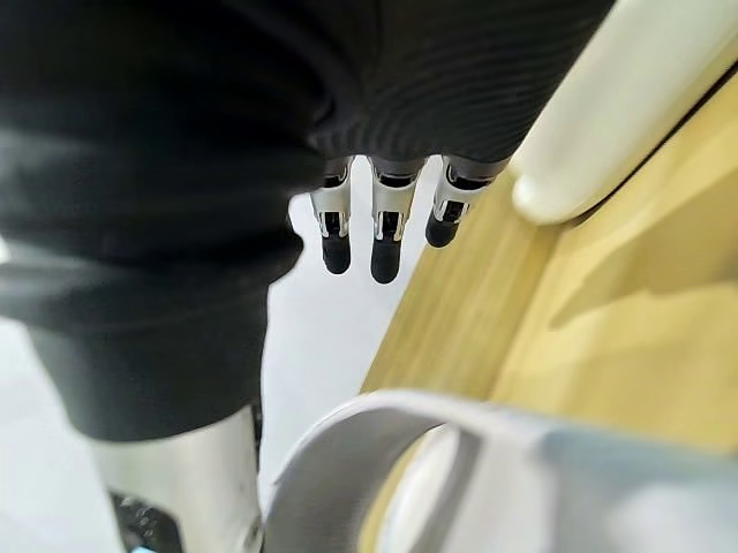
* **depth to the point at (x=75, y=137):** 3 cm
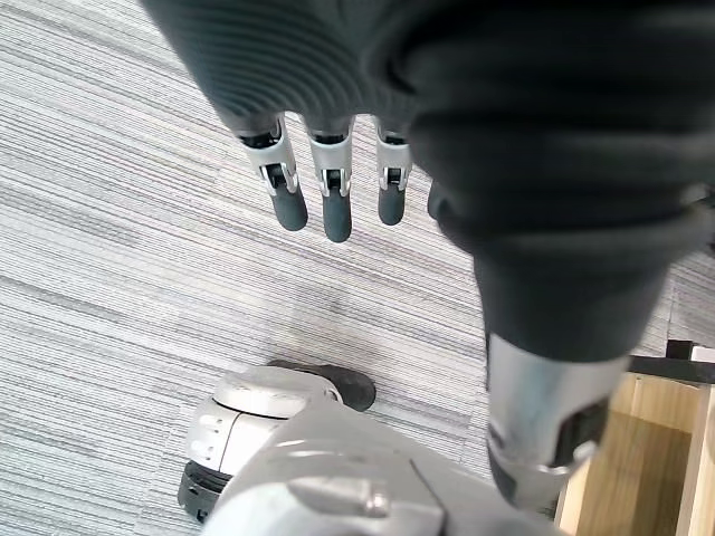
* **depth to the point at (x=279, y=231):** 57 cm
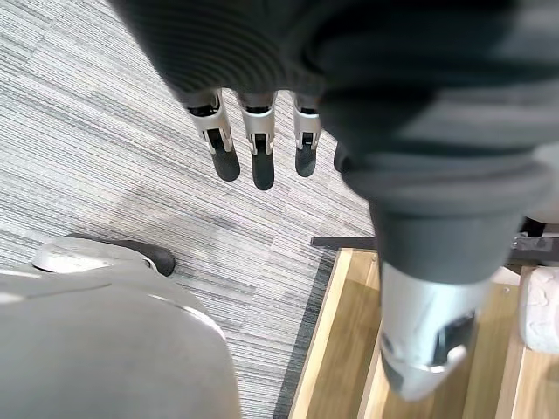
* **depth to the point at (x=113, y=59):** 51 cm
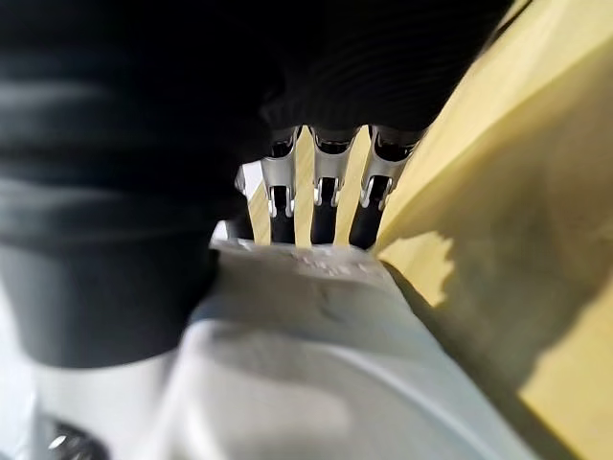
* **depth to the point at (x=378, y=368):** 7 cm
